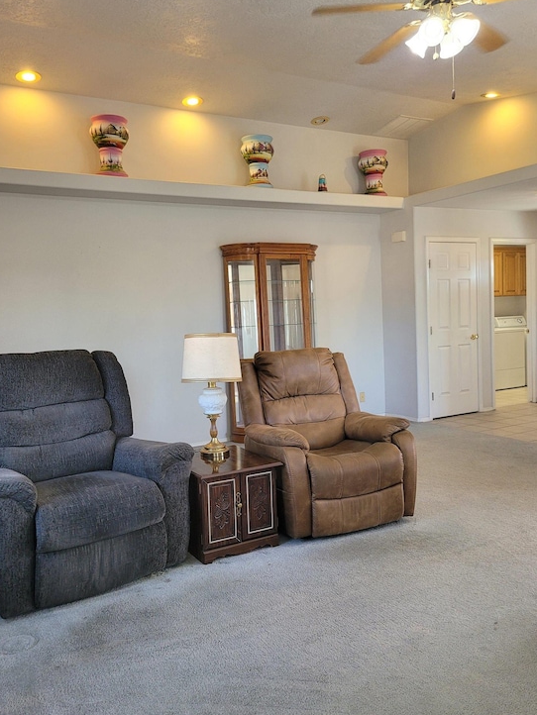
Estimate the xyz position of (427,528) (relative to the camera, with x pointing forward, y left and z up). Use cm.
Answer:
(347, -91, -98)

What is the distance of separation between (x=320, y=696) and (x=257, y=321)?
13.4 ft

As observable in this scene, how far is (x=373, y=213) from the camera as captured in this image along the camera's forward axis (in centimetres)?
663

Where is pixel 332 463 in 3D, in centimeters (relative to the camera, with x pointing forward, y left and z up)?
(331, -35, -58)

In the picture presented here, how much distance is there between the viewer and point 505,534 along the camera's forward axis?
3.33 meters

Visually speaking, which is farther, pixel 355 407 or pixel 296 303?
pixel 296 303

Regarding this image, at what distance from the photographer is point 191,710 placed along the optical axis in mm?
1937

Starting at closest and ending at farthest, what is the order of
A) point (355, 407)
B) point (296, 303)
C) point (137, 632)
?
1. point (137, 632)
2. point (355, 407)
3. point (296, 303)

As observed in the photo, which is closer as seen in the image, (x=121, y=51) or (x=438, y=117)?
(x=121, y=51)

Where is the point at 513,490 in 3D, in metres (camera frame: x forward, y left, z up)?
(4.09, -1.66, -0.90)

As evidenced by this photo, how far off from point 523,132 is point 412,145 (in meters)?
1.42

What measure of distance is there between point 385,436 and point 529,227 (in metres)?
4.84

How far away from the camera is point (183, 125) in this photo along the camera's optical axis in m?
5.54

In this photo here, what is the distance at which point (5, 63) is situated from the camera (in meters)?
4.44

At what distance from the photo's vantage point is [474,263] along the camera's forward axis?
22.4 ft

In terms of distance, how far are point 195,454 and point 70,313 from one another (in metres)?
2.14

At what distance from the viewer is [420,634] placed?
235 centimetres

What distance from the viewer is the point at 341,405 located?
4.05m

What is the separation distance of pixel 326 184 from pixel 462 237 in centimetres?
168

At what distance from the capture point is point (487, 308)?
22.9 feet

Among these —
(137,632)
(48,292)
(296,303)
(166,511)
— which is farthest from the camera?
(296,303)

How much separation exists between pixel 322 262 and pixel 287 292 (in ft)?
2.23

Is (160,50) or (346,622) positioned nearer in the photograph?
(346,622)
